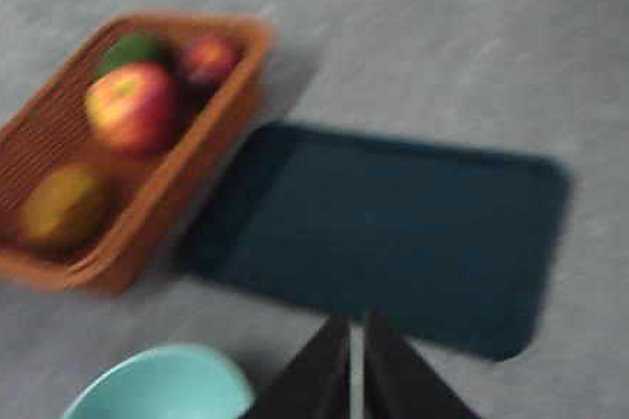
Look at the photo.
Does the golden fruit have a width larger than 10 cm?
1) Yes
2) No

2

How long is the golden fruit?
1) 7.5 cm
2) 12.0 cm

1

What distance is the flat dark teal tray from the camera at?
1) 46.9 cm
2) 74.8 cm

1

